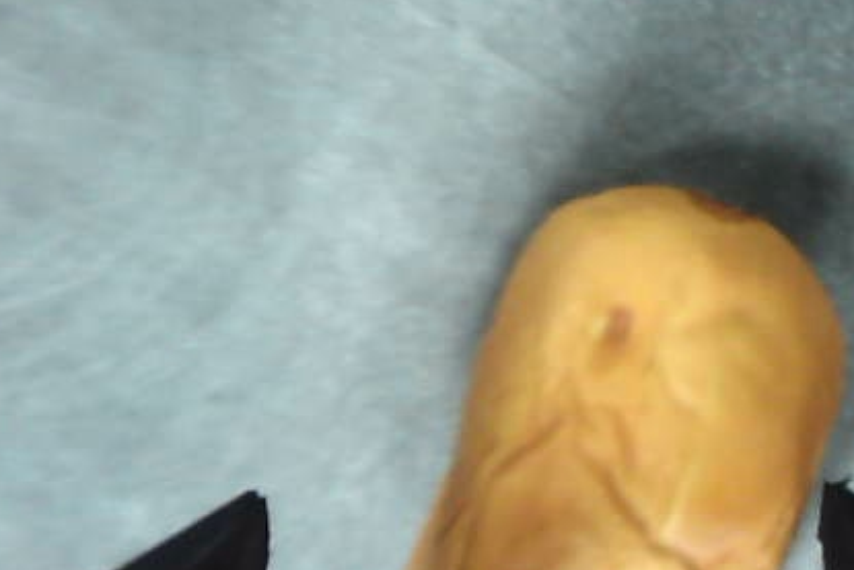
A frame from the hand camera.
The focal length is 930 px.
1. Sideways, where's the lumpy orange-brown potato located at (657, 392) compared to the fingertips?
1.2 centimeters right, more or less.
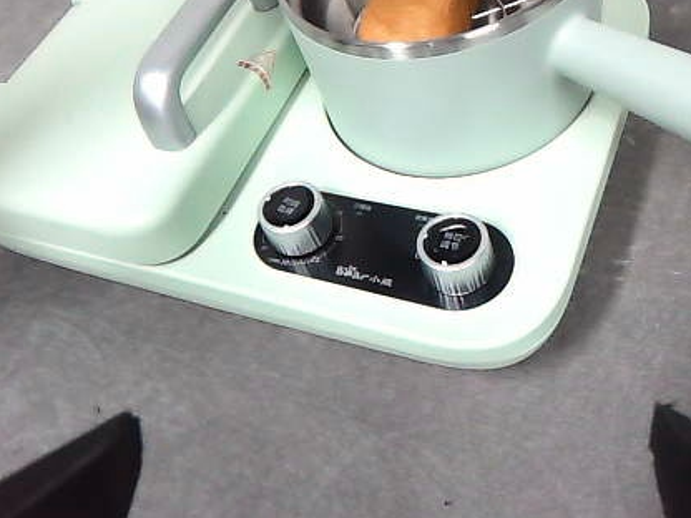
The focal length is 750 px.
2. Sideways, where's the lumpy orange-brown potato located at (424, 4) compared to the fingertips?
1.2 centimeters right, more or less.
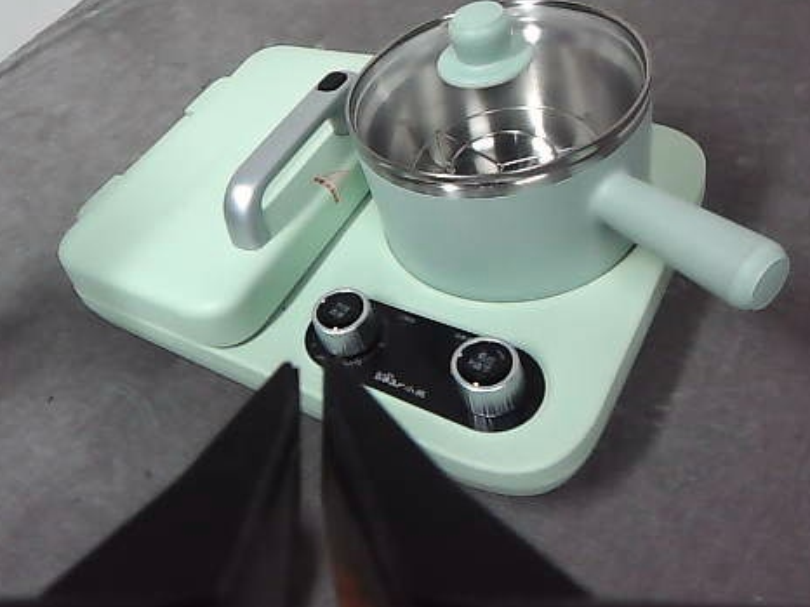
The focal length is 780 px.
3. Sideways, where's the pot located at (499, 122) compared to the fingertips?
10.8 centimeters right, more or less.
